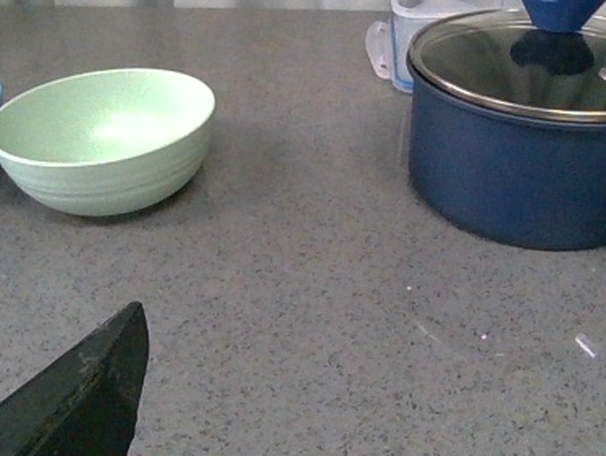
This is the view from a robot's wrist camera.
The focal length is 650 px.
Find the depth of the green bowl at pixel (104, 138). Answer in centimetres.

46.2 cm

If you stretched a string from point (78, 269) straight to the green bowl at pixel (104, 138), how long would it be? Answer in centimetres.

12.9 cm

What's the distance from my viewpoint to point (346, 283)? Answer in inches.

13.8 in

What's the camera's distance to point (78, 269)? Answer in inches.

14.5 in

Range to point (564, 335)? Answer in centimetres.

31.0 cm

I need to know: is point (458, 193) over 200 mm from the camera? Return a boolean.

True

